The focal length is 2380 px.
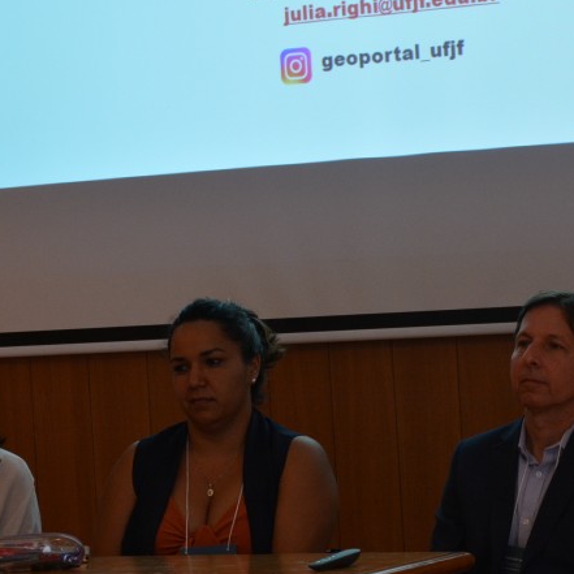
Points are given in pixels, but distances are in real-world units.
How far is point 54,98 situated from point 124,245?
477 millimetres

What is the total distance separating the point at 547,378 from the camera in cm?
480

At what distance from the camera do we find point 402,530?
6.42 metres

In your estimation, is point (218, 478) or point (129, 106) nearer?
point (218, 478)

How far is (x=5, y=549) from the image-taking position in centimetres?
391

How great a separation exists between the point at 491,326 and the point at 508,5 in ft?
2.65

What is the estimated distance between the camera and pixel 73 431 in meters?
7.00

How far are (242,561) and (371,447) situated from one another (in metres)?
2.58

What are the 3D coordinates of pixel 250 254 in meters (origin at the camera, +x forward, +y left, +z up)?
(6.47, 0.10, 0.09)

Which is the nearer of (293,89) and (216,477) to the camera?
(216,477)

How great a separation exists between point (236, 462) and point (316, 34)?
1388 millimetres

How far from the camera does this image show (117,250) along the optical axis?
6.71m

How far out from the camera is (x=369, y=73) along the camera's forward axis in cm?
619

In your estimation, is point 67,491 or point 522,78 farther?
point 67,491

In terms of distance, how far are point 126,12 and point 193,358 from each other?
1.57m

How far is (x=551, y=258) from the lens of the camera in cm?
595

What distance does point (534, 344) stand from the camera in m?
4.90

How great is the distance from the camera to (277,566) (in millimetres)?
3665

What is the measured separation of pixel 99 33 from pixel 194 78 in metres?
0.36

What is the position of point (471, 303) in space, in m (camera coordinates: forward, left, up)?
(6.08, -0.47, -0.04)

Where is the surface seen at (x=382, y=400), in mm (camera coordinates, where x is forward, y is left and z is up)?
(6411, -256, -305)
